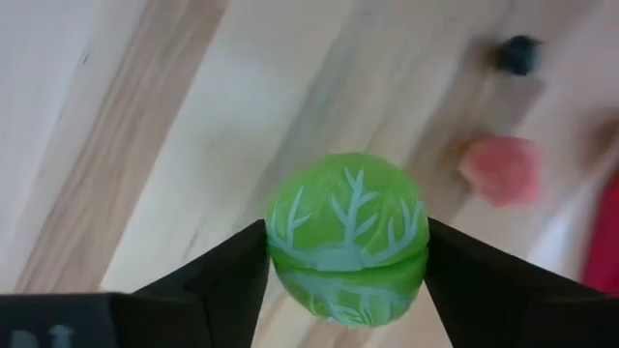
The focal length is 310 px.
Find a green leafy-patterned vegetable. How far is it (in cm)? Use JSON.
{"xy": [347, 243], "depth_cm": 8.6}
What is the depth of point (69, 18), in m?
0.126
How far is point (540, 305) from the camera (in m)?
0.055
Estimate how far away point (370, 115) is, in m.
0.137
